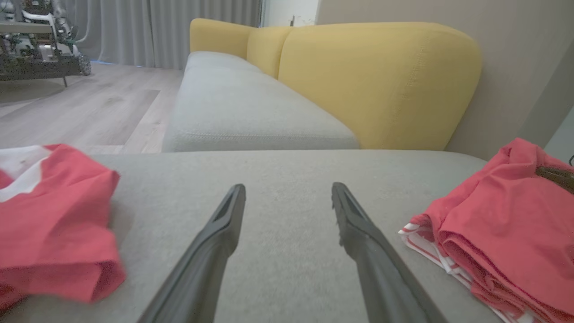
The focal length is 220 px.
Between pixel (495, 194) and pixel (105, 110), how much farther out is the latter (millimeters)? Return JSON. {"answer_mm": 1186}
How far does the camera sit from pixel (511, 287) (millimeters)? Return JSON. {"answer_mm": 166}
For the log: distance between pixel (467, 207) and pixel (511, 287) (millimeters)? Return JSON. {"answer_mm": 76}
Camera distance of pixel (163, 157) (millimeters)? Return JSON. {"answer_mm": 325}
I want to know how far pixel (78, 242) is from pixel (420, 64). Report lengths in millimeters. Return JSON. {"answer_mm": 737}
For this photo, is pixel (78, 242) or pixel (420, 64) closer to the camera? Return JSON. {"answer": "pixel (78, 242)"}
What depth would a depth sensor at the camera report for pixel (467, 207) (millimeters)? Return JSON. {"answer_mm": 216}
